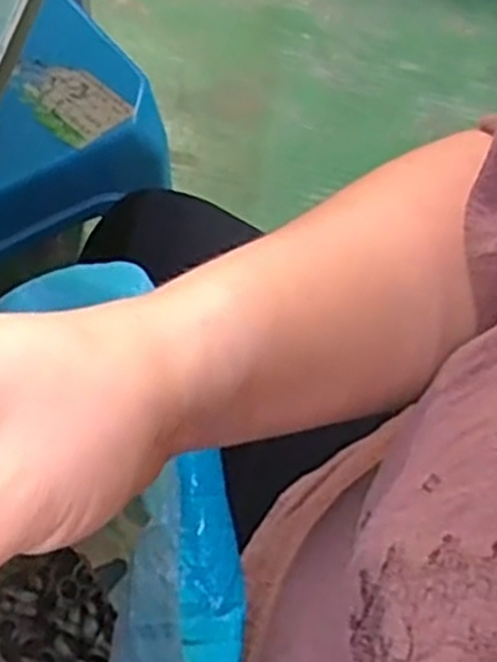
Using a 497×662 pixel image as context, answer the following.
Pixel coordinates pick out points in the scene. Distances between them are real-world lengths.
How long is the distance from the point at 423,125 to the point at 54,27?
835 mm

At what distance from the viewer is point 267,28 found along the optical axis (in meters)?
1.398

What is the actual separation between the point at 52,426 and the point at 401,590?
100mm

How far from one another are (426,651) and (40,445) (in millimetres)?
103

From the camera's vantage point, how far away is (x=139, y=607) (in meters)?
0.465

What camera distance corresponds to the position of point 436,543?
0.234 metres

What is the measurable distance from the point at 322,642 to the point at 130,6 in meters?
1.232

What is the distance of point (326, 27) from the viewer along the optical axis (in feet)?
4.618

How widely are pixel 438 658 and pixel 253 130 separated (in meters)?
1.135

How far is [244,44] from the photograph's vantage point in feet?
4.459

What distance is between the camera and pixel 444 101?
1.379m

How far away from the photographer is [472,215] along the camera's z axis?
0.970ft

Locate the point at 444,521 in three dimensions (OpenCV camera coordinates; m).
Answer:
(0.050, 0.048, 0.237)

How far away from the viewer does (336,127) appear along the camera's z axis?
51.52 inches

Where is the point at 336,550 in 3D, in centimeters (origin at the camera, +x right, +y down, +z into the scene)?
(3.0, 7.6, 32.3)

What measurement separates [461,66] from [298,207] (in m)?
0.429

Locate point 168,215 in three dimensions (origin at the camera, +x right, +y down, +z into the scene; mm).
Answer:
(-58, -84, 597)

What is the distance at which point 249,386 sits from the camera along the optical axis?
0.797ft
